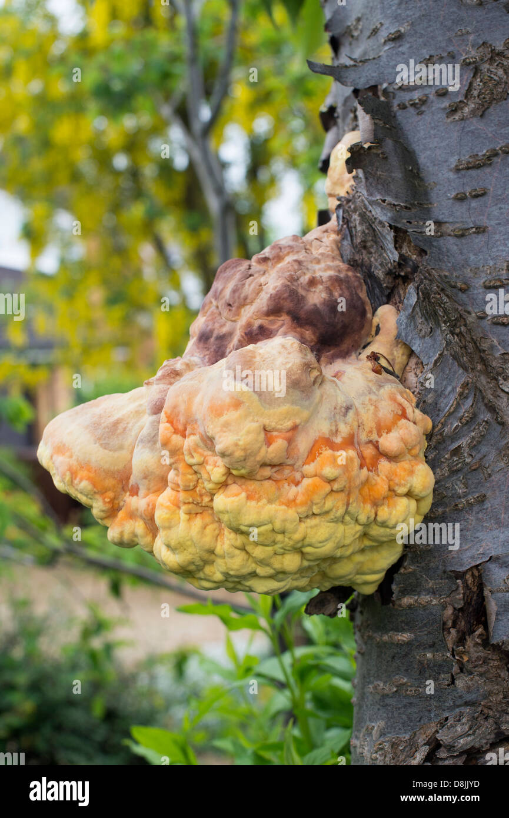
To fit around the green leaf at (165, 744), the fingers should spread 2.8cm.
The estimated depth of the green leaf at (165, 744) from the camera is 85.8cm.
